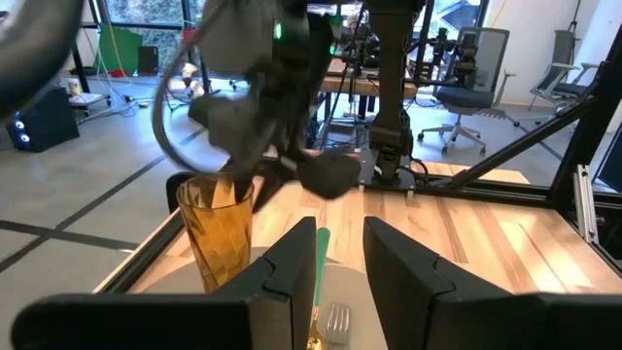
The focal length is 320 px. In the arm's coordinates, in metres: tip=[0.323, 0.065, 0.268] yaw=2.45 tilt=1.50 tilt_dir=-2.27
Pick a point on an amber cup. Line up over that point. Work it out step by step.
Amber cup: pixel (217, 215)
Spot straight below the gripper: below the image
Offset right in the image ~ -0.119 m
Offset up in the image ~ 0.211 m
Image right, in the arm's axes = (cos(yaw), sin(yaw)) = (cos(2.45), sin(2.45)) = (-0.770, 0.638)
Image up, in the arm's axes = (-sin(yaw), cos(yaw)) = (-0.638, -0.770)
Move = offset right * image right + offset up * image up = -0.119 * (-0.770, 0.638) + 0.211 * (-0.638, -0.770) = (-0.043, -0.238) m
Target = tip + move = (0.323, 0.065) + (-0.043, -0.238) = (0.280, -0.173) m
Length of the move = sqrt((-0.043)**2 + (-0.238)**2) = 0.242 m
Lined up already (within 0.02 m)? 0.242 >= 0.02, so no
